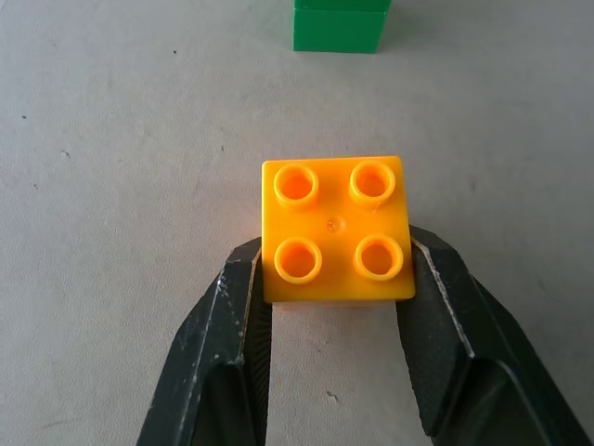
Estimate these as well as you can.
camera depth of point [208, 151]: 5 inches
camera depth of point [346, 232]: 3 inches
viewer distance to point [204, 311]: 3 inches
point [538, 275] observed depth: 5 inches
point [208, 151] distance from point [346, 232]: 3 inches
